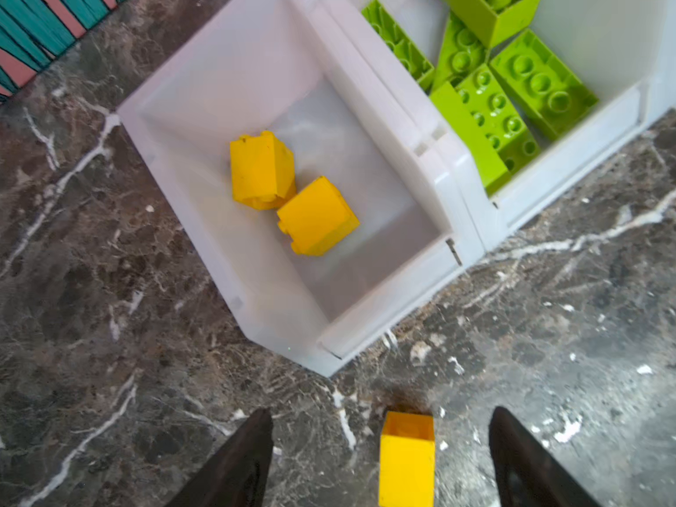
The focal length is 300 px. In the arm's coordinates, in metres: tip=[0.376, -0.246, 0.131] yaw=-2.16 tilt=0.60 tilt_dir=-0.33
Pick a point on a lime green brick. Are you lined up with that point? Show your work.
Lime green brick: pixel (463, 53)
Going straight down, the gripper lands at: (403, 351)
Gap right in the picture ≈ 0.045 m
Gap up in the picture ≈ 0.185 m
Picture right, in the arm's axes = (cos(yaw), sin(yaw)) = (cos(-2.16), sin(-2.16)) = (-0.556, -0.831)
Picture up, in the arm's axes = (-sin(yaw), cos(yaw)) = (0.831, -0.556)
Move = gap right × picture right + gap up × picture up = 0.045 × (-0.556, -0.831) + 0.185 × (0.831, -0.556) = (0.129, -0.140) m
Goal = tip + move = (0.376, -0.246) + (0.129, -0.140) = (0.505, -0.386) m
Distance to move = √(0.129² + (-0.140)²) = 0.190 m
Lined up (within 0.02 m)? 0.190 ≥ 0.02, so no
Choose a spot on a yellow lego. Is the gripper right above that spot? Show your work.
Yellow lego: pixel (317, 218)
Going straight down, the gripper lands at: (403, 351)
Gap right in the picture ≈ -0.050 m
Gap up in the picture ≈ 0.082 m
Picture right, in the arm's axes = (cos(yaw), sin(yaw)) = (cos(-2.16), sin(-2.16)) = (-0.556, -0.831)
Picture up, in the arm's axes = (-sin(yaw), cos(yaw)) = (0.831, -0.556)
Move = gap right × picture right + gap up × picture up = -0.050 × (-0.556, -0.831) + 0.082 × (0.831, -0.556) = (0.096, -0.004) m
Goal = tip + move = (0.376, -0.246) + (0.096, -0.004) = (0.472, -0.250) m
Distance to move = √(0.096² + (-0.004)²) = 0.096 m
Lined up (within 0.02 m)? 0.096 ≥ 0.02, so no
